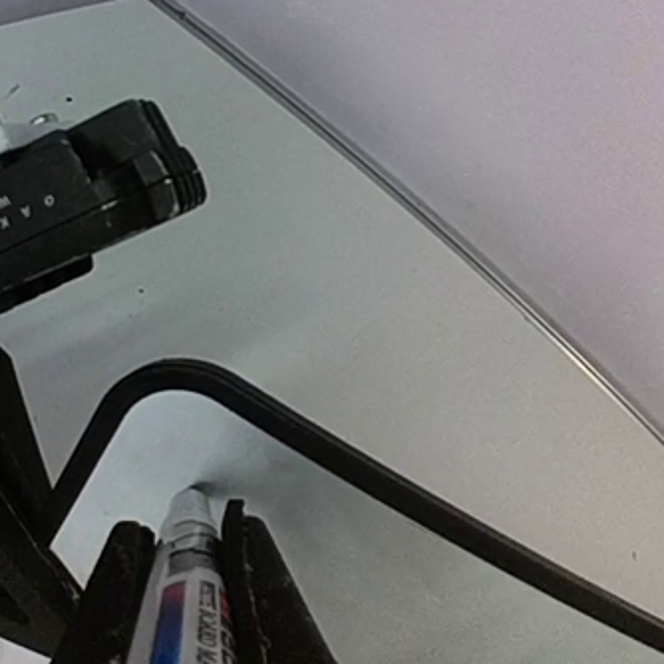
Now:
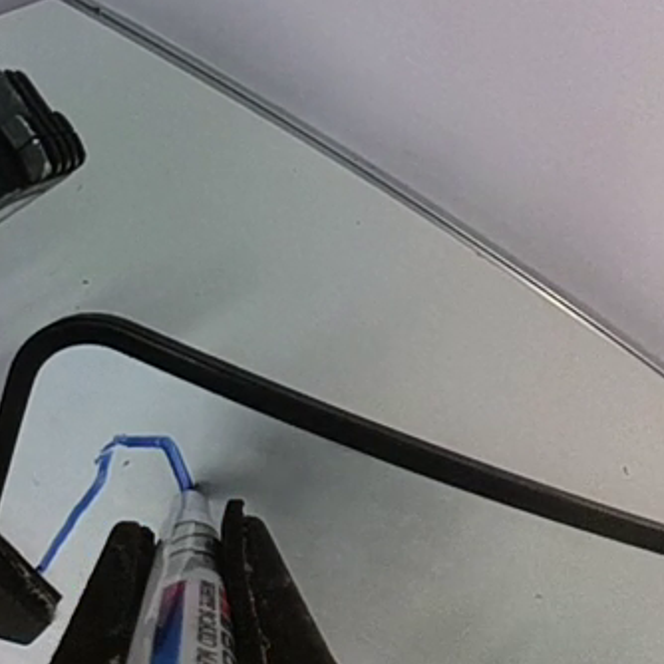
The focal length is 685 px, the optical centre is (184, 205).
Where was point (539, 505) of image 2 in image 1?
[578, 599]
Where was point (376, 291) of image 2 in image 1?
[423, 341]
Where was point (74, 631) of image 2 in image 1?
on the gripper
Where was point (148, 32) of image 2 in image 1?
[230, 45]
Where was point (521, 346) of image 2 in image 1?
[554, 417]
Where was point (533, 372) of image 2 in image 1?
[561, 444]
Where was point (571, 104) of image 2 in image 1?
[640, 185]
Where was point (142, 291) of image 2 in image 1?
[195, 307]
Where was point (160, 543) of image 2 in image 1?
on the gripper
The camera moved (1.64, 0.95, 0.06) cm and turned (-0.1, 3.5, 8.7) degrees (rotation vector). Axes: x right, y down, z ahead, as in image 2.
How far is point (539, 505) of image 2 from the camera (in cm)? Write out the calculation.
Match in image 1: (578, 599)
Lens distortion: too large to triangulate
Depth: about 11.7 cm
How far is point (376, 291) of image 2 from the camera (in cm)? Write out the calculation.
Match in image 1: (423, 341)
Lens distortion: too large to triangulate
Depth: about 43.4 cm
